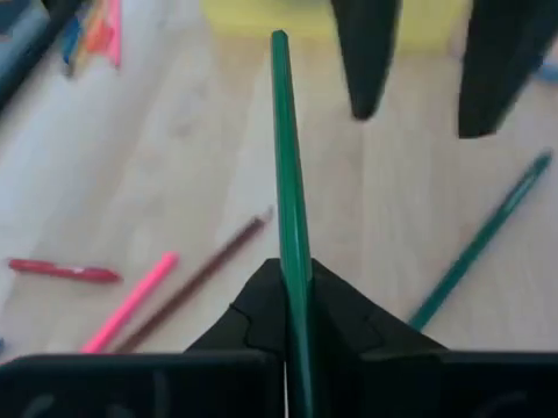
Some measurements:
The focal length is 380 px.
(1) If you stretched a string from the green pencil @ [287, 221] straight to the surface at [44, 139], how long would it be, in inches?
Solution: Approximately 13.0 inches
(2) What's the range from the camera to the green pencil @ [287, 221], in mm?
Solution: Approximately 101 millimetres
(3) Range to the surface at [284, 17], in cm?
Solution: Approximately 36.3 centimetres
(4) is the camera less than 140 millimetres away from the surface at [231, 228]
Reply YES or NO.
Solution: NO
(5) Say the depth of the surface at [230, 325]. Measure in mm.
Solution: Approximately 66 millimetres
